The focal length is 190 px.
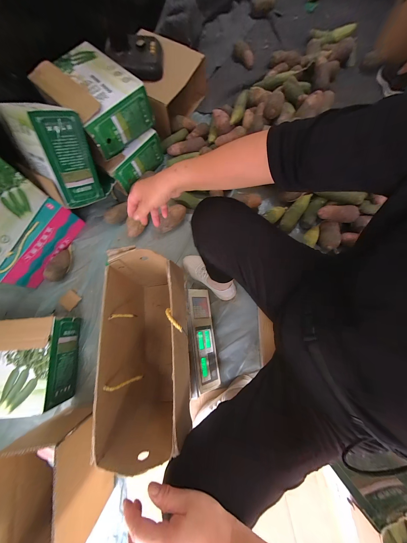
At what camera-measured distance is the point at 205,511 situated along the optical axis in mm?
239

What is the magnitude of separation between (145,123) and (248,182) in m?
0.679

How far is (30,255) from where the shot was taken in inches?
27.32

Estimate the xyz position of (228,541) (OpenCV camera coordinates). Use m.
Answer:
(0.029, 0.310, 0.219)

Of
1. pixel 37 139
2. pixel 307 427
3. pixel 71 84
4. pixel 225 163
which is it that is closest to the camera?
pixel 225 163

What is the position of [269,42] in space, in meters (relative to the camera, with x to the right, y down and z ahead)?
(0.400, -1.394, 1.164)

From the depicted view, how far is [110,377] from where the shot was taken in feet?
1.284

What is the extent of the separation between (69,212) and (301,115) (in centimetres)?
102.0

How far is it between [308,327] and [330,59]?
150.8 cm

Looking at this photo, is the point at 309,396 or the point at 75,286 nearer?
the point at 309,396

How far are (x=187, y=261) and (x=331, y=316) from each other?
0.548 m

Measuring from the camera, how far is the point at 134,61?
0.826m

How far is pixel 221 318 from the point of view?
744 millimetres

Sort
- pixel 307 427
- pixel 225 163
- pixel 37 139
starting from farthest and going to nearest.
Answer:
pixel 37 139
pixel 307 427
pixel 225 163

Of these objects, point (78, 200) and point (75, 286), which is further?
point (75, 286)

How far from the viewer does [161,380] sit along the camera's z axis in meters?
0.530

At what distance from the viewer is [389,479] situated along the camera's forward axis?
43.8cm

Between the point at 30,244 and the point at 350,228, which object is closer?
the point at 30,244

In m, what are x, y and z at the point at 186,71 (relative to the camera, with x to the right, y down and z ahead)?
(-0.079, -0.950, 0.910)

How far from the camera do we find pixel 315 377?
356mm

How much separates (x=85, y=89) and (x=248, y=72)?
99.9 centimetres

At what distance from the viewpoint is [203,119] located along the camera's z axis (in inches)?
39.64

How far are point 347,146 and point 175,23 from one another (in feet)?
4.651
